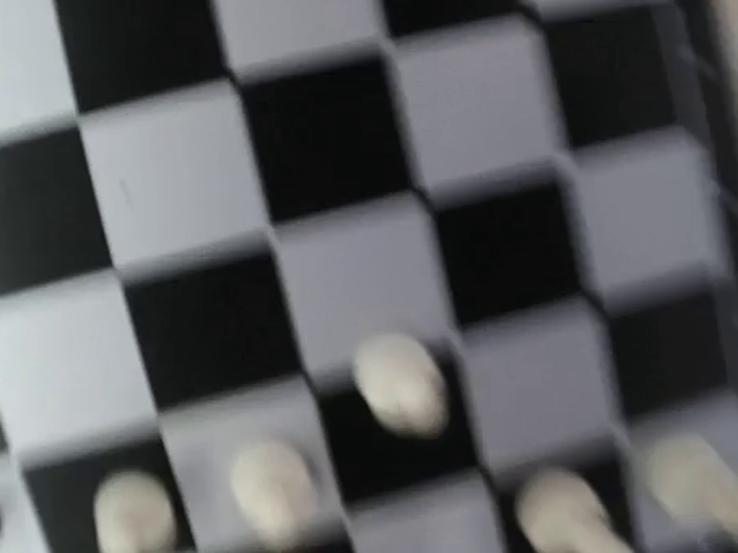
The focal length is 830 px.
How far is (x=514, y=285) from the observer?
6.77 inches

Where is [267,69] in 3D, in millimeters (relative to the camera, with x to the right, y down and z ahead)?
(-20, -41, 161)

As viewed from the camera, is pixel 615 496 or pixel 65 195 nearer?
pixel 65 195

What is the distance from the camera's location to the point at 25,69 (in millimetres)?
155

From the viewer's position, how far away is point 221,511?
0.17 meters

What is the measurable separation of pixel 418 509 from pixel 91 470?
0.07m

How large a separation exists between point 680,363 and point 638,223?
33 millimetres

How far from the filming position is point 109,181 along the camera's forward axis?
0.16m

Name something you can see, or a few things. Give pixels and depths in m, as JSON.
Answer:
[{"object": "board", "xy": [174, 176], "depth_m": 0.161}]

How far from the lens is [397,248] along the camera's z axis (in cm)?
16.8

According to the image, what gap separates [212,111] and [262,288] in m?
0.04

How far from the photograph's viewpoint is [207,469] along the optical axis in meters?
0.17

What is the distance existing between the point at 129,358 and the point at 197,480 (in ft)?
0.10

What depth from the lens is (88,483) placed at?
16.4 cm

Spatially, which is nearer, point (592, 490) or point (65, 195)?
point (65, 195)

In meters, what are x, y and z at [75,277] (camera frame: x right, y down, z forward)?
(-0.058, 0.000, 0.160)

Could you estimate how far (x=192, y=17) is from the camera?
158mm
